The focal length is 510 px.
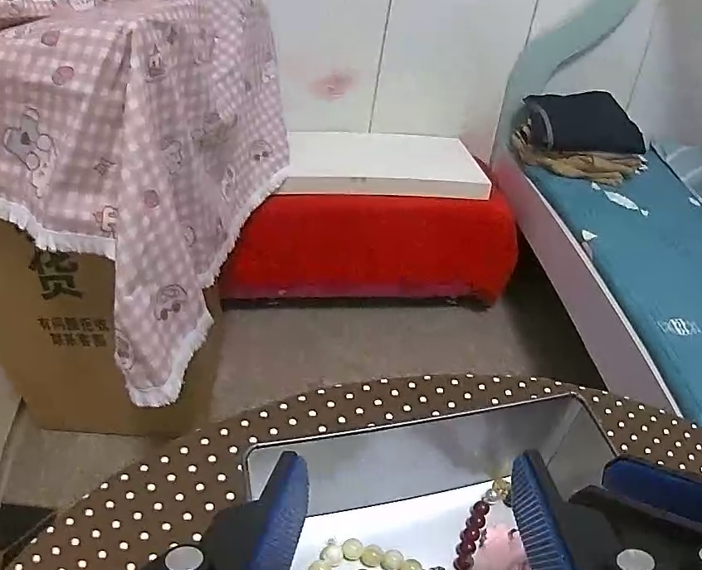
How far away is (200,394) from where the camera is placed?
1.10 metres

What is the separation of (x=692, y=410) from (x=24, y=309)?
1176mm

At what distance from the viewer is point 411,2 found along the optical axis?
1.23 meters

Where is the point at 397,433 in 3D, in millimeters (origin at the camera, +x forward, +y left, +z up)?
(190, -17, -56)

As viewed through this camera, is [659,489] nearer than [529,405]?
Yes

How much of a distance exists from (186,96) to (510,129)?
0.96 metres

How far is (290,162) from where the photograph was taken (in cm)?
125.4

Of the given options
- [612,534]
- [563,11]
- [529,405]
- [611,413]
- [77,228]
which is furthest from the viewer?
[563,11]

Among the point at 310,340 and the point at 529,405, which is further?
the point at 310,340

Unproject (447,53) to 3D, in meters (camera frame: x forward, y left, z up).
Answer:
(1.321, -0.252, 0.654)

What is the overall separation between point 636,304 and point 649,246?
246mm

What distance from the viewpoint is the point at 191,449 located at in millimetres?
249

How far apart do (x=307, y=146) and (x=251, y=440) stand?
1.17 meters

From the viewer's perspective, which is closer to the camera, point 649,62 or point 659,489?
point 659,489

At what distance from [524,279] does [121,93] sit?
1327 millimetres

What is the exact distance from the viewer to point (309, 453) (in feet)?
0.61

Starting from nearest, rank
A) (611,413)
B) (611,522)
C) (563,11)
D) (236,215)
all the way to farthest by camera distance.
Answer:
(611,522), (611,413), (236,215), (563,11)

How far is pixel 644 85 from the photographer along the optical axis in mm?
1351

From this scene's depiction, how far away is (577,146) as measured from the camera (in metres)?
1.20

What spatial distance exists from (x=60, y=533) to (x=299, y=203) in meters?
1.03

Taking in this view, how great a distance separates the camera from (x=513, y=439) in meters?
0.21

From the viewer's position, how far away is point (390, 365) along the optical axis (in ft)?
4.19

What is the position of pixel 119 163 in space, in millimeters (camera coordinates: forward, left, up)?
(620, 309, 165)
